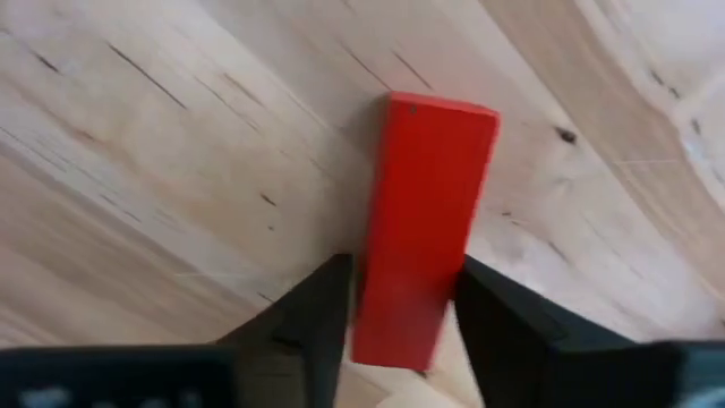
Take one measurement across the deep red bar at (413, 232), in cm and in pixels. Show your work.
Physical size ~ 2.3 cm
Opposite edges: (371, 224), (466, 243)
Size in the image = sqrt((466 - 371)**2 + (243 - 224)**2) = 97 px
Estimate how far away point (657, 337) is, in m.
0.125
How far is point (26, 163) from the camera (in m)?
0.085
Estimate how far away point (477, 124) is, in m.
0.075
